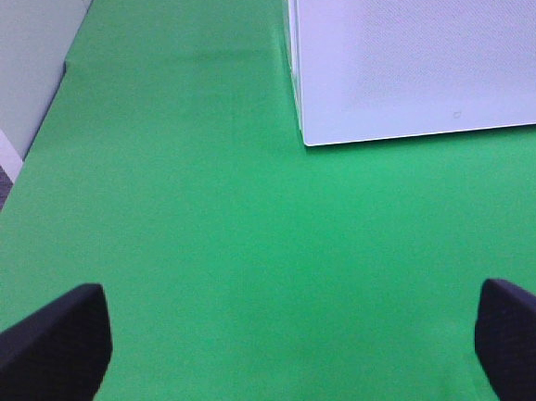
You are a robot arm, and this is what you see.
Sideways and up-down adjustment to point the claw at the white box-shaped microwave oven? 106mm to the right, then 28mm up.
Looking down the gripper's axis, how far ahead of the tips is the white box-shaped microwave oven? 409mm.
